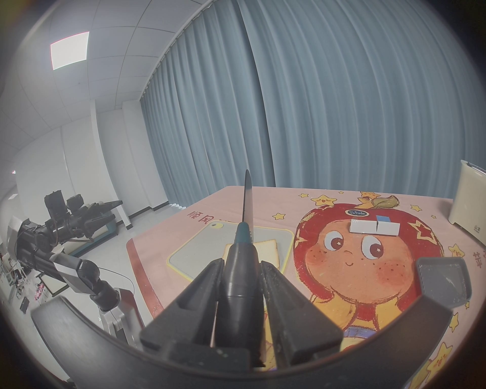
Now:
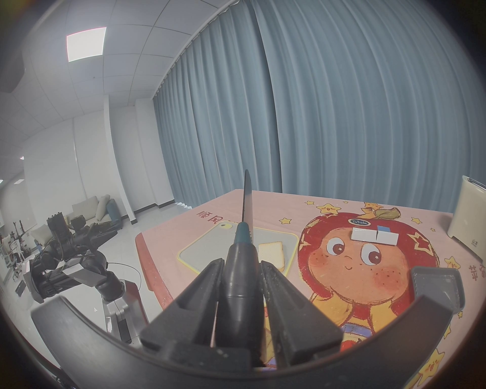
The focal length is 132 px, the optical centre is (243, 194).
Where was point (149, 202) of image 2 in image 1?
[143, 205]
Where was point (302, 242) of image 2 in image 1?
[298, 238]
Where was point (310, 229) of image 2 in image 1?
[305, 223]
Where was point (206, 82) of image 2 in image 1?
[192, 80]
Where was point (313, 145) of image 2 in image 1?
[304, 136]
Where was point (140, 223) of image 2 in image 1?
[136, 227]
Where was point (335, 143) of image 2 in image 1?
[327, 133]
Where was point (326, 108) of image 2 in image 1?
[316, 99]
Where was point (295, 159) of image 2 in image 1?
[286, 152]
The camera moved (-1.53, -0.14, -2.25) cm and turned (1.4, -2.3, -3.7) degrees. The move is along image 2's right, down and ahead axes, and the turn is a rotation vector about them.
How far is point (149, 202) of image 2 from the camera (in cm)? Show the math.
Same point in image 1: (143, 205)
Lens distortion: too large to triangulate
Estimated depth: about 306.3 cm
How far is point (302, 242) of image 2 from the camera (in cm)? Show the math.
Same point in image 1: (298, 238)
Lens distortion: too large to triangulate
Estimated depth: about 28.4 cm
